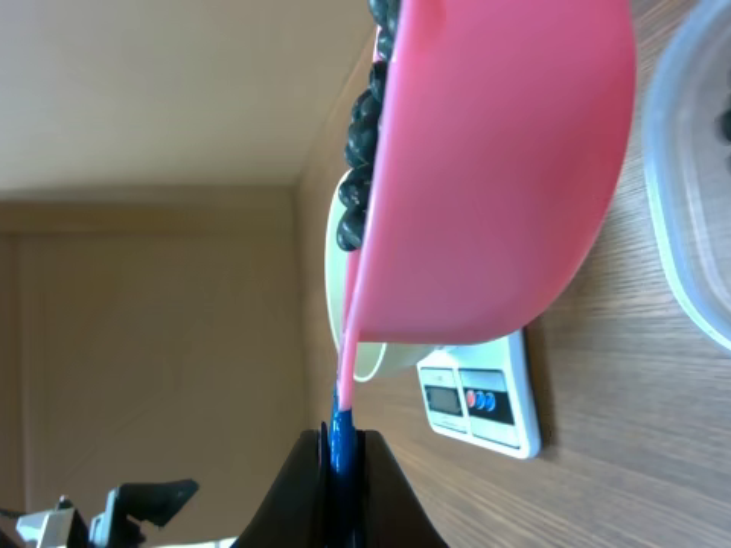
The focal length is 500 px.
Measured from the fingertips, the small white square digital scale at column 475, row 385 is 30.4 centimetres away.
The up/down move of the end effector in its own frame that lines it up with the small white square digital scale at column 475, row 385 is 16.4 centimetres down.
